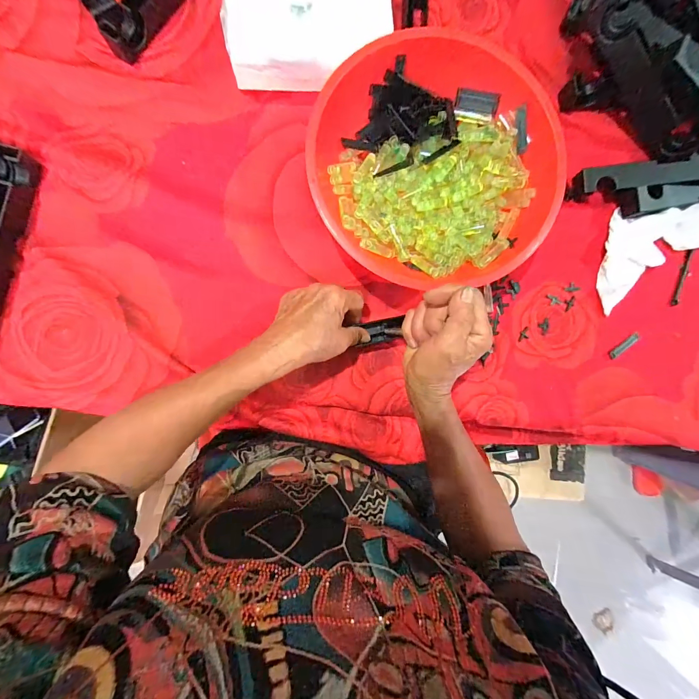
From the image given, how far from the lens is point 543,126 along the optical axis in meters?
0.334

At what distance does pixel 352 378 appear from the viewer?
1.237 ft

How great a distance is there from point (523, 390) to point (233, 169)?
41.5 cm

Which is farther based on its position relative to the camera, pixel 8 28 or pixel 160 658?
pixel 8 28

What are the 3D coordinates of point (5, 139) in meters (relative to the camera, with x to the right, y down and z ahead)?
(-0.345, -0.211, 0.336)

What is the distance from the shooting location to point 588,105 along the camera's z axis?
40.6 centimetres

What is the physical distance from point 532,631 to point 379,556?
119 mm

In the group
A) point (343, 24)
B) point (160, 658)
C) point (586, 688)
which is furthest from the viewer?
point (343, 24)

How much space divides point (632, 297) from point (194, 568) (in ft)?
1.740

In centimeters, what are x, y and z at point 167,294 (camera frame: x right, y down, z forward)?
(-19.2, -5.7, 35.2)

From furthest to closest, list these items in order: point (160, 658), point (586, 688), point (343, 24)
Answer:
point (343, 24) → point (586, 688) → point (160, 658)

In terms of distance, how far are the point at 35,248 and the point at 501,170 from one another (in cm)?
49.8

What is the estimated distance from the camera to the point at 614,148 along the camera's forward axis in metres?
0.411

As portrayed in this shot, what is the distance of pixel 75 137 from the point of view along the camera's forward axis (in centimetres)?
34.7

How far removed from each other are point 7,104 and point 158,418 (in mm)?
369

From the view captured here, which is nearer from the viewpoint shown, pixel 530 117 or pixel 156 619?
pixel 156 619

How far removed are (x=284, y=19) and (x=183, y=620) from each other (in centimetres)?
48.9

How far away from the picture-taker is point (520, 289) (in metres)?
0.399

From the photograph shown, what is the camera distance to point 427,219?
1.189 feet

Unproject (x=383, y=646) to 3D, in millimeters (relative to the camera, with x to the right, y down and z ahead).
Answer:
(19, 165, 186)

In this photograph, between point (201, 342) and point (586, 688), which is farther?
point (201, 342)

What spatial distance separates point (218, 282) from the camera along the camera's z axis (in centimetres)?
36.2

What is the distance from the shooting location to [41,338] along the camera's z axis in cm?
34.7
